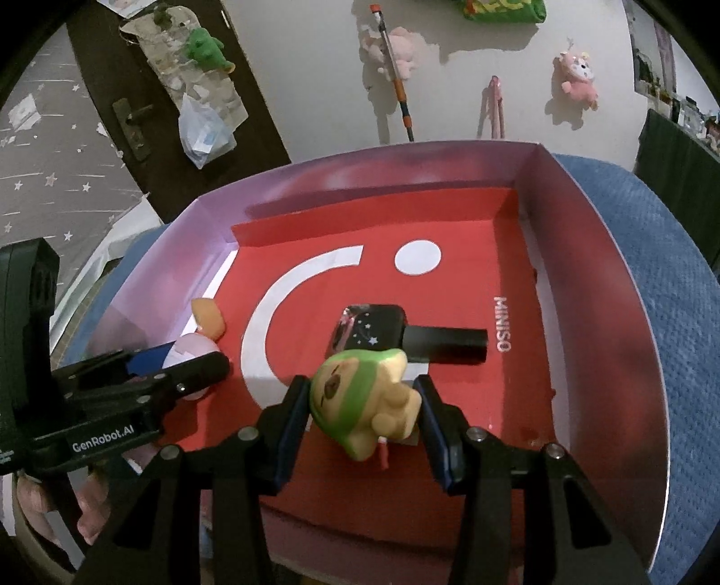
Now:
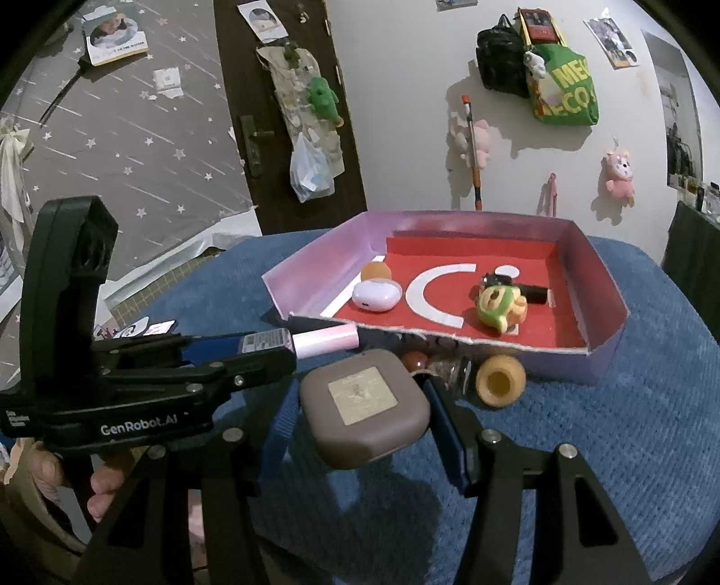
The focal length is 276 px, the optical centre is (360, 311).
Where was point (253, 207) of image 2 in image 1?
[144, 196]
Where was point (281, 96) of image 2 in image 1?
[154, 64]
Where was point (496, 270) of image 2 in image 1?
[397, 256]
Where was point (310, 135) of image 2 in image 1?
[197, 93]
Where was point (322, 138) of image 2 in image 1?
[213, 91]
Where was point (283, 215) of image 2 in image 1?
[188, 187]
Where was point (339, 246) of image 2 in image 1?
[167, 268]
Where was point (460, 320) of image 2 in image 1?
hidden
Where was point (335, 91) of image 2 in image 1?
[221, 36]
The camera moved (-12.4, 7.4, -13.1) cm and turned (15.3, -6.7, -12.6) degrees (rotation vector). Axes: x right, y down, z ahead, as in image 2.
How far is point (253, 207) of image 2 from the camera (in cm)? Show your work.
In image 1: (144, 196)
Lens distortion: too large to triangulate
Depth by eye: about 88.3 cm
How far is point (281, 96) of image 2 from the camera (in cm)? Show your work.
In image 1: (154, 64)
Lens distortion: too large to triangulate
Depth by eye: about 86.3 cm
